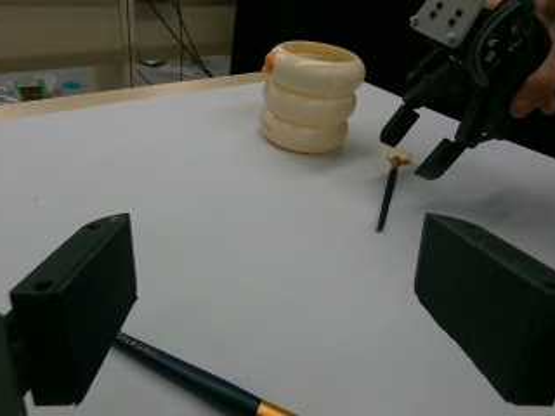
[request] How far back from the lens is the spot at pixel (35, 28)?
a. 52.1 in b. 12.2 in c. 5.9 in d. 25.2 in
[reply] a.
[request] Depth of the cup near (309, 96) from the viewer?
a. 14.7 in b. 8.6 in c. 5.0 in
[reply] a.
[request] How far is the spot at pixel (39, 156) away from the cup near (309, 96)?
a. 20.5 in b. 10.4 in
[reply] b.
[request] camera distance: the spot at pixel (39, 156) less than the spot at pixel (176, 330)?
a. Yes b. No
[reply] b.
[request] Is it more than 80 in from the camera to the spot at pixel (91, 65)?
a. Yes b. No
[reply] b.
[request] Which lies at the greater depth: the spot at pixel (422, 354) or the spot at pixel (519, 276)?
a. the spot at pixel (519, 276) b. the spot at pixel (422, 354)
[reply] b.
